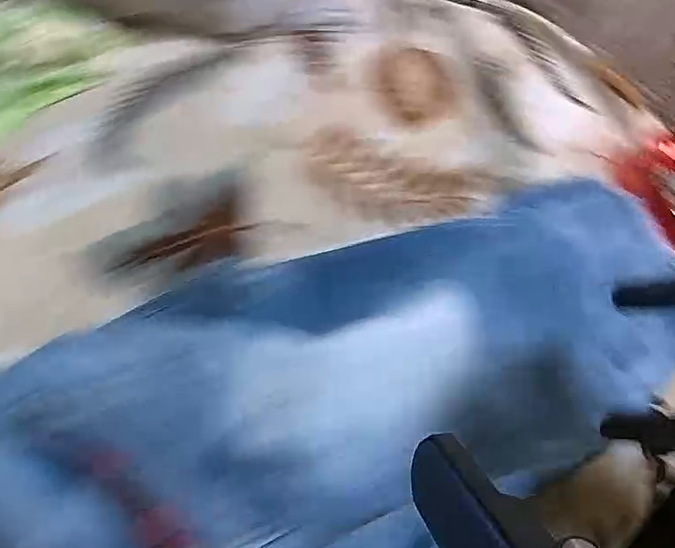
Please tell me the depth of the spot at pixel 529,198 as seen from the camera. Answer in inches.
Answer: Approximately 17.4 in.
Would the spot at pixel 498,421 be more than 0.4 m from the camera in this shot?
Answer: no
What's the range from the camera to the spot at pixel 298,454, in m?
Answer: The spot at pixel 298,454 sits about 0.243 m away.
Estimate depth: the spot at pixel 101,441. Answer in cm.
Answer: Roughly 21.3 cm.
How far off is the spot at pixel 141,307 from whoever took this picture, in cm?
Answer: About 31.6 cm from the camera.
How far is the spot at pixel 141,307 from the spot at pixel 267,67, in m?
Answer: Around 0.314 m, point to point.
